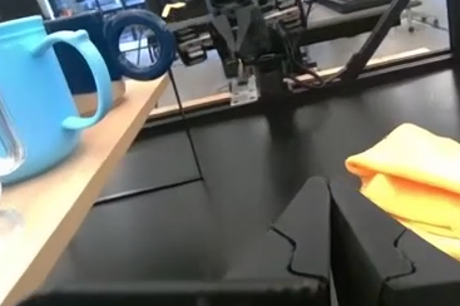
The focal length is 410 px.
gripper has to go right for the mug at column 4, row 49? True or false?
False
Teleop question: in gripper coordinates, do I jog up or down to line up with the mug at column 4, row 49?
Up
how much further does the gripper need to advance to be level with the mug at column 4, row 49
5.0 inches
